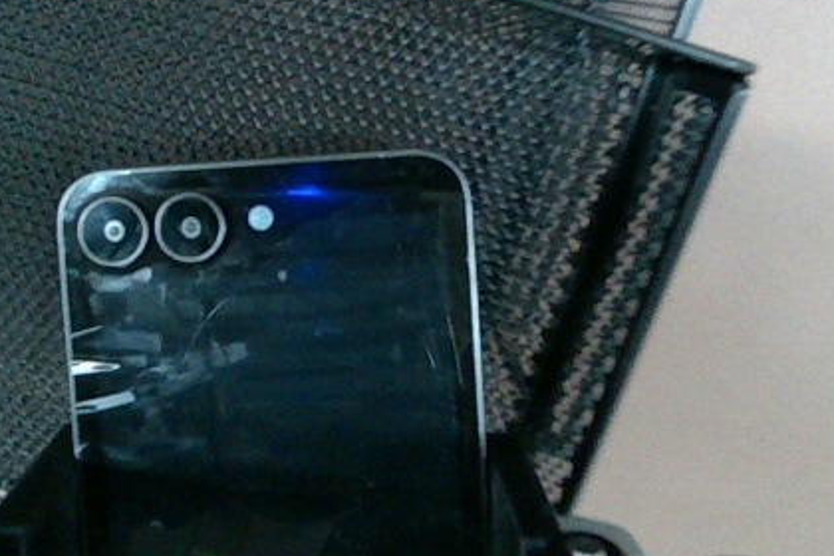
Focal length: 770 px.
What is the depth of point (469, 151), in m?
0.248
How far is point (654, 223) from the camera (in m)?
0.144
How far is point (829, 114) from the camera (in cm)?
27.9
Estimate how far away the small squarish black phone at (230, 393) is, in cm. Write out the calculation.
Physical size ≈ 7.5 cm
Endpoints: (73, 404), (481, 378)
Size in the image = sqrt((481 - 73)^2 + (404 - 378)^2) = 409 px
Distance = focal length * physical size / size in the image = 770 * 7.5 / 409 = 14.1 cm
